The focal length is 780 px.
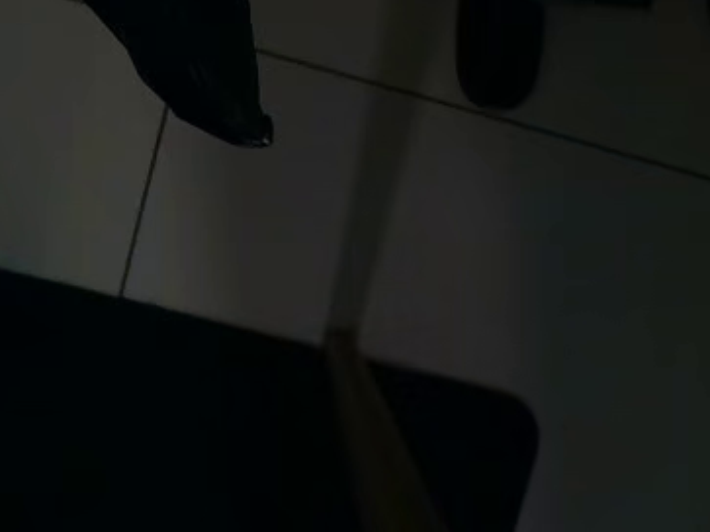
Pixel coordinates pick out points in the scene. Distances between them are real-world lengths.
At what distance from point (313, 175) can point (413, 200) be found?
0.09 m

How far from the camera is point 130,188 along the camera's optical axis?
66.2 centimetres

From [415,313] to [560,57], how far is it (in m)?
0.24

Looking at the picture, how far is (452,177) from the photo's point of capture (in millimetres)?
637

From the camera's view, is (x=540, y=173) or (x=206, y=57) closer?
(x=206, y=57)

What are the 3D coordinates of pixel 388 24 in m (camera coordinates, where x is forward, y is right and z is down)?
(0.626, 0.027, -0.198)

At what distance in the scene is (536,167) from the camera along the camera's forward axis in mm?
631

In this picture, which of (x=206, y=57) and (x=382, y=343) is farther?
(x=382, y=343)

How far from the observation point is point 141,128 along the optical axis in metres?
0.65

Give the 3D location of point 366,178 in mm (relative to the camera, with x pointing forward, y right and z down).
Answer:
(643, 10, -73)

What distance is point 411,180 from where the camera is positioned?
2.102 feet

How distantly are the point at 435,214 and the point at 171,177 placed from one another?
0.22m

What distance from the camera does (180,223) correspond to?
0.67m

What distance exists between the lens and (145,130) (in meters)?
0.65

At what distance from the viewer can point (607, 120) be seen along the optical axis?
0.62 m

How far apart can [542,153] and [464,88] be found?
0.08m

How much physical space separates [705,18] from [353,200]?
0.33 m

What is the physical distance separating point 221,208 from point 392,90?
0.17m

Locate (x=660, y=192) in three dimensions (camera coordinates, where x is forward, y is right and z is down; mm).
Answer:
(632, 258, -62)

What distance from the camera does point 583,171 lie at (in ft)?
2.07
